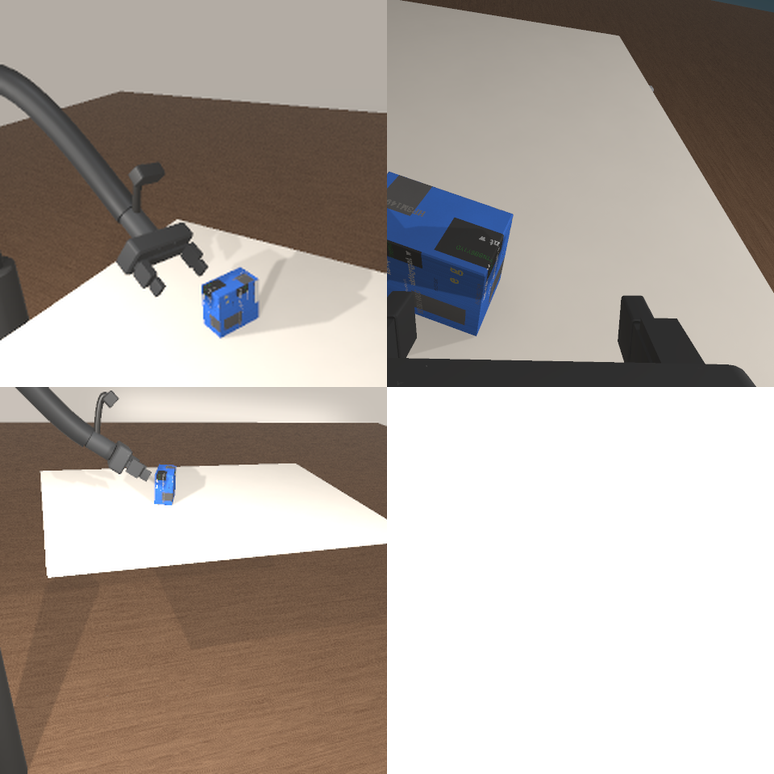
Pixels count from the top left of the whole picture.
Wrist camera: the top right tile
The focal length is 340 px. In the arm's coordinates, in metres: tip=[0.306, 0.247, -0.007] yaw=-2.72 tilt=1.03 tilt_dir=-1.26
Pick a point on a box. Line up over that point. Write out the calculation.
Box: at (428, 249)
Going straight down, the gripper lands at: (497, 375)
Gap right in the image ≈ -0.046 m
Gap up in the image ≈ 0.033 m
Image right, in the arm's axes = (cos(yaw), sin(yaw)) = (cos(-2.72), sin(-2.72)) = (-0.912, -0.409)
Image up, in the arm's axes = (-sin(yaw), cos(yaw)) = (0.409, -0.912)
Move = gap right × image right + gap up × image up = -0.046 × (-0.912, -0.409) + 0.033 × (0.409, -0.912) = (0.055, -0.011) m
Target = tip + move = (0.306, 0.247) + (0.055, -0.011) = (0.361, 0.236) m
Distance to move = √(0.055² + (-0.011)²) = 0.056 m
Already lined up (within 0.02 m)? 0.056 ≥ 0.02, so no
